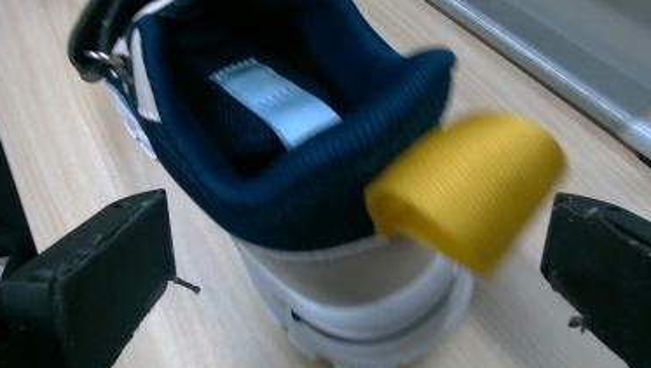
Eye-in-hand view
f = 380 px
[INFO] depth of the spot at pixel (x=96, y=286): 6.2cm
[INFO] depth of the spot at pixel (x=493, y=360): 14.1cm
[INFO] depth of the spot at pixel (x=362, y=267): 9.4cm
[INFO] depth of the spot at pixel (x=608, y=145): 17.4cm
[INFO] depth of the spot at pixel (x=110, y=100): 21.3cm
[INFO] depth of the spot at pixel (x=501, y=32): 20.0cm
